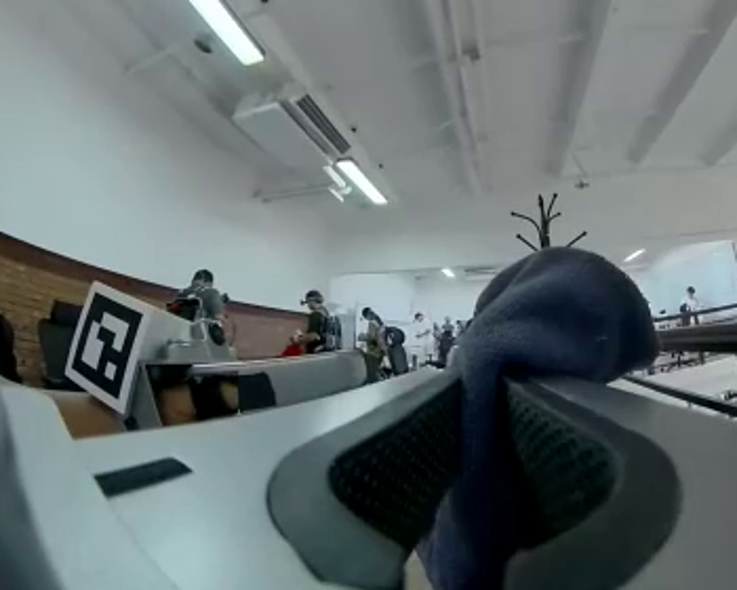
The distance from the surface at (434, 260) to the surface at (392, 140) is 2.3 meters.
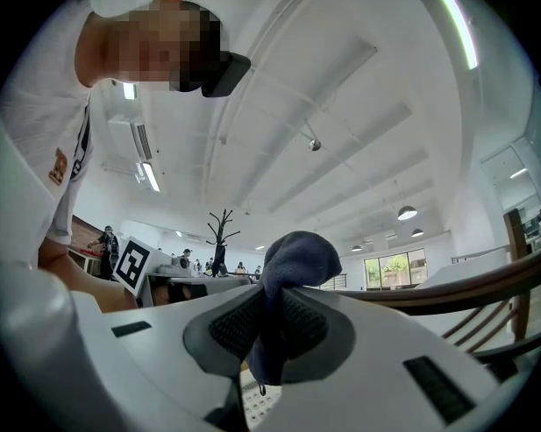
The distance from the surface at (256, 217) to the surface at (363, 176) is 4.4 meters.
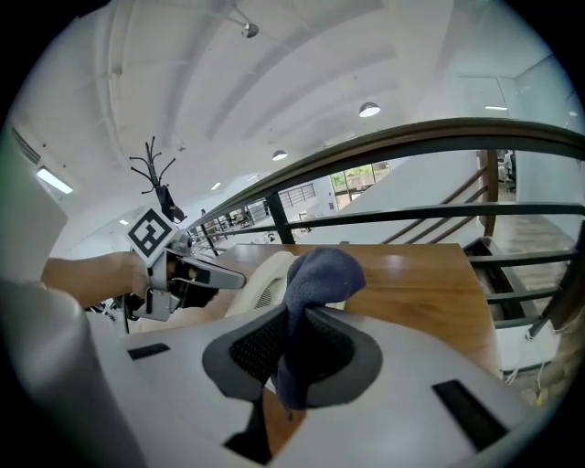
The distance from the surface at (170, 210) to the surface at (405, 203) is 2.4 meters.
